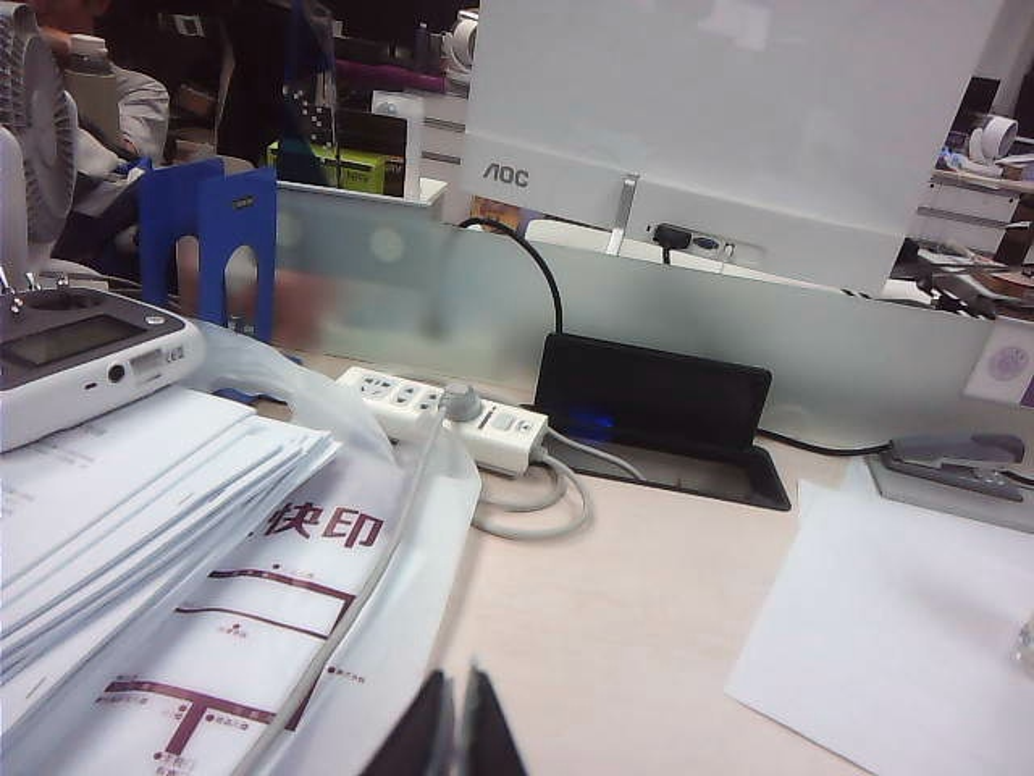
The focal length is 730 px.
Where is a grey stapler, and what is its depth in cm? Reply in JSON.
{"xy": [966, 461], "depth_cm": 74.8}
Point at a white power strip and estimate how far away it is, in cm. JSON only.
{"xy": [501, 437], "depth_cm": 62.5}
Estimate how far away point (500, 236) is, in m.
0.742
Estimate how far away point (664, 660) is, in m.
0.485
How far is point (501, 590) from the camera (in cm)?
51.9
